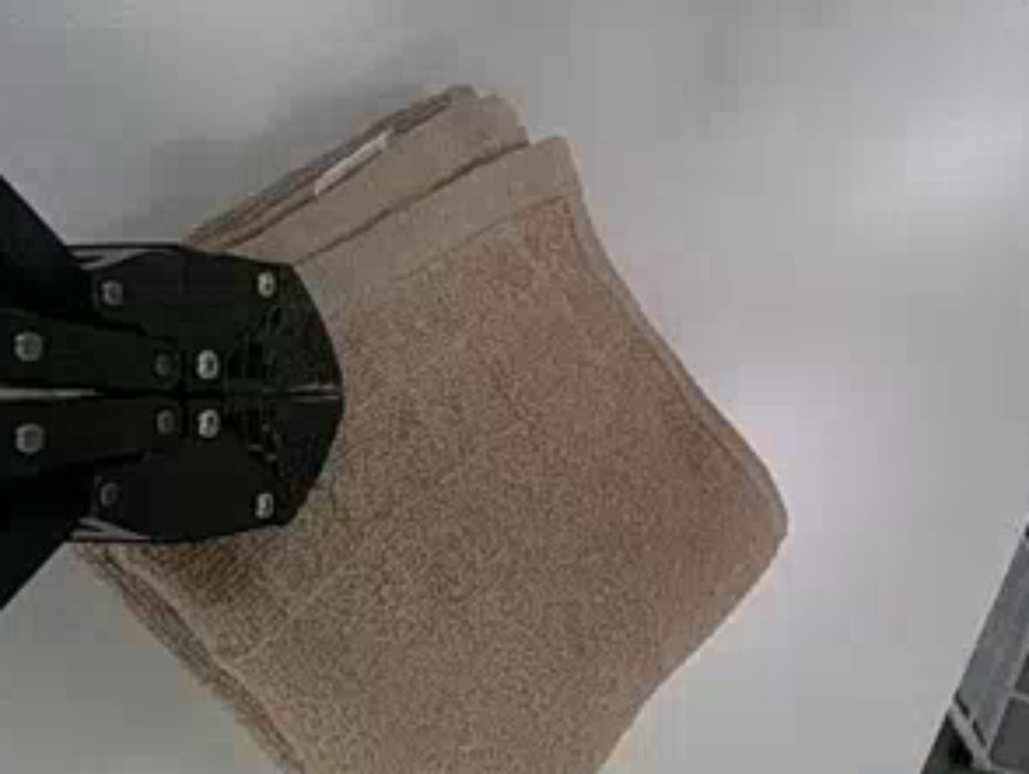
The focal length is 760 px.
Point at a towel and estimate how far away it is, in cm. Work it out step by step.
Pixel: (526, 481)
Opposite edges: (212, 685), (624, 290)
Apparent size = √((624 - 212)² + (685 - 290)²) = 571 px
Real size ≈ 16.6 cm
Depth = focal length × real size / apparent size = 760 × 16.6 / 571 = 22.1 cm
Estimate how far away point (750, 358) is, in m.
0.342
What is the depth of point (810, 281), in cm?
37.0
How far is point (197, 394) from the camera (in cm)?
15.1
